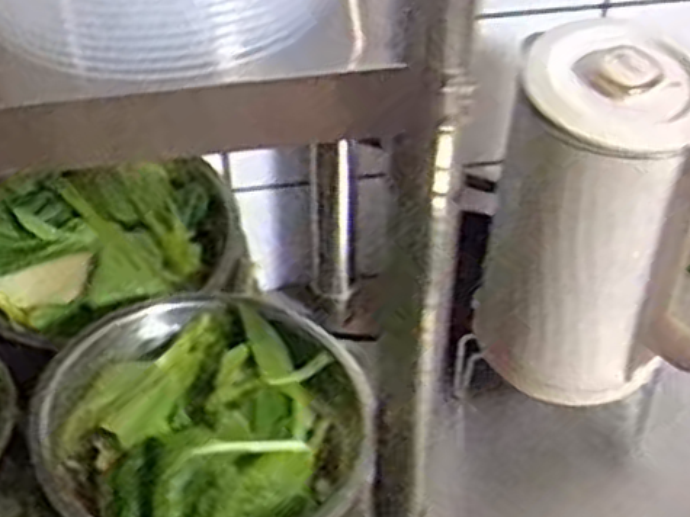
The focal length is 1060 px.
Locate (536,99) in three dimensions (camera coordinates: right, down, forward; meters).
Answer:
(0.116, -0.096, 0.634)

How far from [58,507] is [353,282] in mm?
378

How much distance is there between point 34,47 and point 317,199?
42.1 cm

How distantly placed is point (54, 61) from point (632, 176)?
34.4cm

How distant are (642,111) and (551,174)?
67mm

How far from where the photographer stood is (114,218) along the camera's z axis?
2.450 feet

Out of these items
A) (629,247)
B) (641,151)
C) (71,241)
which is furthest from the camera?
(71,241)

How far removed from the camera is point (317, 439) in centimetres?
65.6

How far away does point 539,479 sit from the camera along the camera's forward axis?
0.80 m

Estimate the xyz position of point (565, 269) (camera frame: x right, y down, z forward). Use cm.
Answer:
(14.8, 0.7, 70.3)

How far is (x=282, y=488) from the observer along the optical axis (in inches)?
23.58

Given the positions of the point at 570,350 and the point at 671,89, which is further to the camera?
the point at 570,350

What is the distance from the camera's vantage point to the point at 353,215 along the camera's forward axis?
0.84m

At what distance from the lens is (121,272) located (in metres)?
0.72

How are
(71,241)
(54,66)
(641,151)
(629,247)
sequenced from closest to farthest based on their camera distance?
(54,66) → (641,151) → (629,247) → (71,241)

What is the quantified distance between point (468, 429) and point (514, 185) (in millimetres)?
250

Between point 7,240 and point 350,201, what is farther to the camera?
point 350,201

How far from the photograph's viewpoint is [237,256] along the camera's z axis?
2.552 ft

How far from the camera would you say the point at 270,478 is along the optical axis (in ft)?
1.96

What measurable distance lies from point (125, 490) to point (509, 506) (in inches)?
12.61

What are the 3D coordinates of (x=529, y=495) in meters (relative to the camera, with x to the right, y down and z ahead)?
(0.140, 0.180, 0.798)

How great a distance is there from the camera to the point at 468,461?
81.5cm
